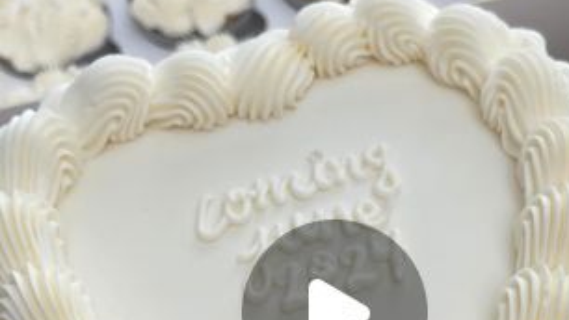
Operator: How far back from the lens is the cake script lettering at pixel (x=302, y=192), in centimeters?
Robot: 55.7cm.
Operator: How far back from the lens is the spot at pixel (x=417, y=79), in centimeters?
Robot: 57.8cm.
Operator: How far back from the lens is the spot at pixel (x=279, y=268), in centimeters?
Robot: 54.8cm.
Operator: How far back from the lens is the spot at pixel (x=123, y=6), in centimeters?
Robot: 78.5cm.
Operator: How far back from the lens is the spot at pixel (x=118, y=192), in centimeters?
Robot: 55.9cm.
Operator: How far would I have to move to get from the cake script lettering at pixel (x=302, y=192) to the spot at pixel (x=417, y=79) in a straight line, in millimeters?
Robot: 59mm.
